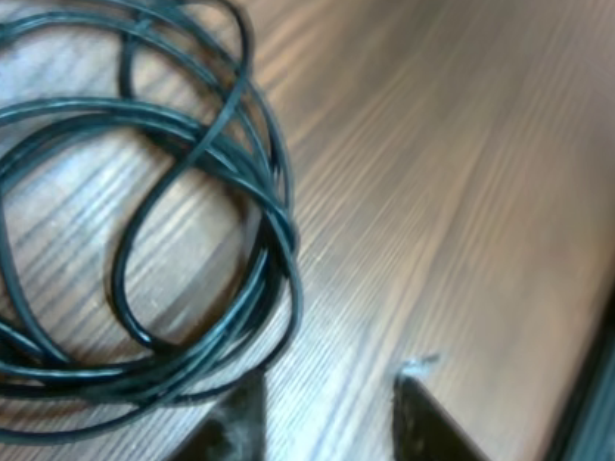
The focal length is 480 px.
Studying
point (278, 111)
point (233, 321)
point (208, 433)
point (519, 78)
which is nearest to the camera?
point (208, 433)

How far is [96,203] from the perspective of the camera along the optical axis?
7.24 inches

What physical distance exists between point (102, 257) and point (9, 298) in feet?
0.11

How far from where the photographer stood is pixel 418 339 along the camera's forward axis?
0.27 meters

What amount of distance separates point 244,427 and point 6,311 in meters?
0.14

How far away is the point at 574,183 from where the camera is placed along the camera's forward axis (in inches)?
14.11

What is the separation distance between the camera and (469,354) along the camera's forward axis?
29.9 centimetres

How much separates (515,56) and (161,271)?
0.27 m

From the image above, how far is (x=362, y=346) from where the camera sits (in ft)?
0.83

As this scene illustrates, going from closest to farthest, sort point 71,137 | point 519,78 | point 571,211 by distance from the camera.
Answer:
point 71,137 < point 519,78 < point 571,211

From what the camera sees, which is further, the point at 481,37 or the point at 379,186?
the point at 481,37

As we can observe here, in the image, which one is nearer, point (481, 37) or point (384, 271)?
point (384, 271)

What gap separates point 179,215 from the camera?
0.657 ft

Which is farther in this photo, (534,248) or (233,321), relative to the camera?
(534,248)

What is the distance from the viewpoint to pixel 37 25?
17.0 centimetres

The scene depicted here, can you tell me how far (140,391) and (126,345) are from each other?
1.9cm

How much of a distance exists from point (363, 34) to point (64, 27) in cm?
14.0

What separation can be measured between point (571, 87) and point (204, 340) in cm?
33.0

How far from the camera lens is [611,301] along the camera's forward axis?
39.0 centimetres

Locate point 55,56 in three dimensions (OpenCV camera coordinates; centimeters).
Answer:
(-9.0, -6.2, 17.5)

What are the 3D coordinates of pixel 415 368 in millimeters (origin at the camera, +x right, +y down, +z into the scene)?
(63, 80, 274)

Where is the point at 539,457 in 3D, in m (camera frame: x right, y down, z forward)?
(0.172, 0.168, 0.344)

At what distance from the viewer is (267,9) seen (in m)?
0.22
